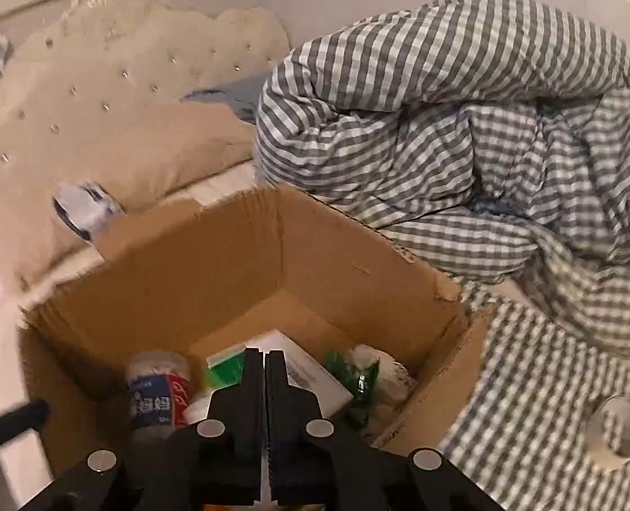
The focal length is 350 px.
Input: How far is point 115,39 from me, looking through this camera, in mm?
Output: It's 827 millimeters away.
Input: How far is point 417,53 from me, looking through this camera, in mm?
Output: It's 305 millimeters away.
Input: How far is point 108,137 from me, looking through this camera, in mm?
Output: It's 660 millimeters away.
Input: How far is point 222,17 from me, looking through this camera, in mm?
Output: It's 1122 millimeters away.
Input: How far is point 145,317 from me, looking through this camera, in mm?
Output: It's 300 millimeters away.
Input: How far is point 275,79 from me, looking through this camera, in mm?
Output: It's 345 millimeters away.
